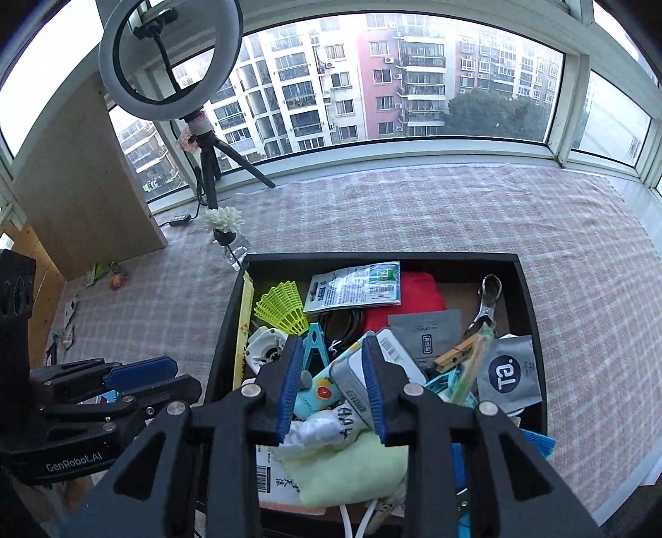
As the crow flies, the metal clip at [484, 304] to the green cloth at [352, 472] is 22.7 centimetres.
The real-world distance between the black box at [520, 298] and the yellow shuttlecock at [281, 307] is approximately 27.2 centimetres.
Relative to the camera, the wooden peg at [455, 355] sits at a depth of 20.7 centimetres.
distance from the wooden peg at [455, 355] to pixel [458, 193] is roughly 30.4 centimetres
